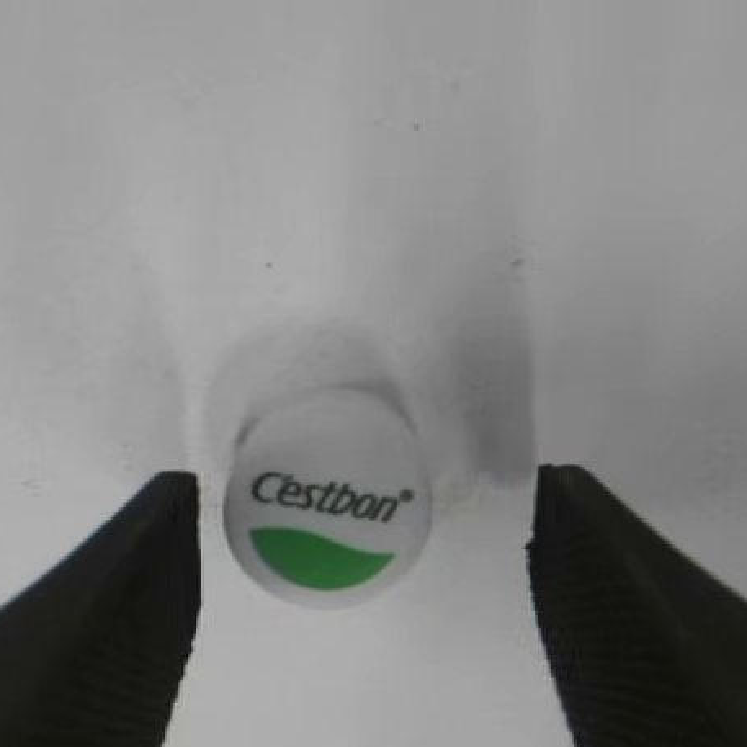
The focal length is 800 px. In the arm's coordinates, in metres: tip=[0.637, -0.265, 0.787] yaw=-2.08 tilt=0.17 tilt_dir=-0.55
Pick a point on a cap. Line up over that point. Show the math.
Cap: at (322, 515)
Where the gripper would land: (370, 530)
Gap right in the picture ≈ -0.007 m
Gap up in the picture ≈ 0.008 m
Picture right, in the arm's axes = (cos(yaw), sin(yaw)) = (cos(-2.08), sin(-2.08)) = (-0.487, -0.873)
Picture up, in the arm's axes = (-sin(yaw), cos(yaw)) = (0.873, -0.487)
Move = gap right × picture right + gap up × picture up = -0.007 × (-0.487, -0.873) + 0.008 × (0.873, -0.487) = (0.010, 0.002) m
New position = tip + move = (0.637, -0.265) + (0.010, 0.002) = (0.647, -0.263) m
Distance to move = √(0.010² + 0.002²) = 0.010 m
Already lined up (within 0.02 m)? 0.010 < 0.02, so yes
